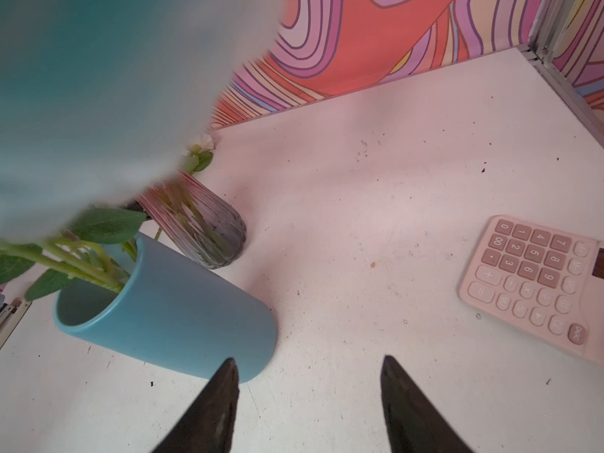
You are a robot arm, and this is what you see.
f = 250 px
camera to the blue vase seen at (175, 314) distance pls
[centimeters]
19.3 cm.
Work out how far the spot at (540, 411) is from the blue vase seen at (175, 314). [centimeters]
33.3 cm.
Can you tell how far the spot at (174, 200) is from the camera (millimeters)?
325 mm.
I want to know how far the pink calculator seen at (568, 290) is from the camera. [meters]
0.248 m.
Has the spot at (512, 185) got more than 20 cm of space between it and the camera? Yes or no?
Yes.
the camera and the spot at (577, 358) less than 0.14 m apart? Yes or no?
No.
